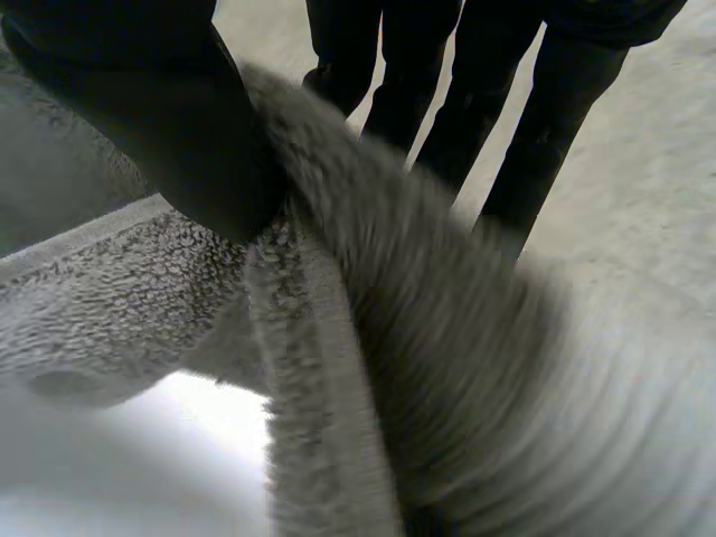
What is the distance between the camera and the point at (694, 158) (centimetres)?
53.0 centimetres.

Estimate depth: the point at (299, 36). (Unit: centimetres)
78.3 centimetres.

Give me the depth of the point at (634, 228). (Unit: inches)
22.1 inches.

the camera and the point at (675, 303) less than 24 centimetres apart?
No.

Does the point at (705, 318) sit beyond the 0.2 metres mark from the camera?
Yes.

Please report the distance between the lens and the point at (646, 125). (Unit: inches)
21.5 inches.

